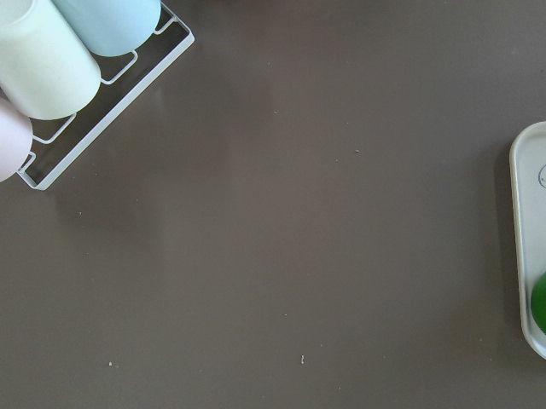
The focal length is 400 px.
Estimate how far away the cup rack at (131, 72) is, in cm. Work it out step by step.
Actual size ≈ 22.7 cm
Edge pixels: (18, 174), (176, 16)
Size in the image = √((176 - 18)² + (174 - 16)²) = 223 px
Depth = focal length × actual size / size in the image = 400 × 22.7 / 223 = 40.7 cm
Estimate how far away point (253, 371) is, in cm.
37.7
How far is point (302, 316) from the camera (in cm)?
37.8
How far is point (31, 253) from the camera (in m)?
0.404
